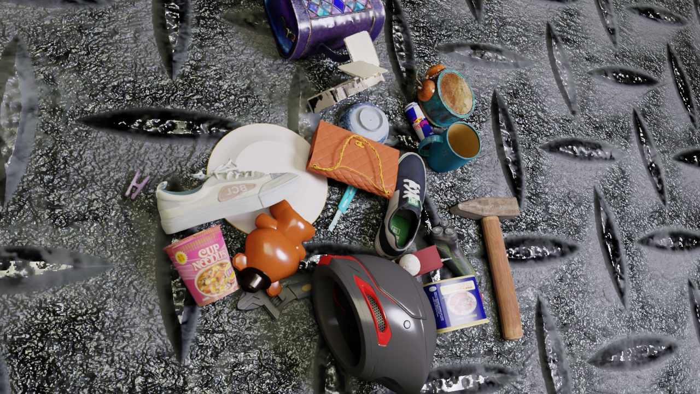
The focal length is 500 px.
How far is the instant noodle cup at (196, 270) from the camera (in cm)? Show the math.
Edge pixels: (190, 235), (217, 300)
True size: about 11.2 cm
Size in pixels = sqrt((217 - 190)^2 + (300 - 235)^2) = 70 px
Depth = focal length * true size / size in pixels = 500 * 11.2 / 70 = 80.0 cm
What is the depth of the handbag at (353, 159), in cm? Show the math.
Edge pixels: (311, 143), (397, 175)
True size: about 17.7 cm
Size in pixels = sqrt((397 - 311)^2 + (175 - 143)^2) = 92 px
Depth = focal length * true size / size in pixels = 500 * 17.7 / 92 = 96.2 cm
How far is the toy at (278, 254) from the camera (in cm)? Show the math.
Edge pixels: (293, 208), (244, 291)
True size: about 16.2 cm
Size in pixels = sqrt((293 - 244)^2 + (291 - 208)^2) = 96 px
Depth = focal length * true size / size in pixels = 500 * 16.2 / 96 = 84.4 cm
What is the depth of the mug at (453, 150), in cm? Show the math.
Edge pixels: (426, 160), (478, 134)
True size: about 12.2 cm
Size in pixels = sqrt((478 - 426)^2 + (160 - 134)^2) = 58 px
Depth = focal length * true size / size in pixels = 500 * 12.2 / 58 = 105.2 cm
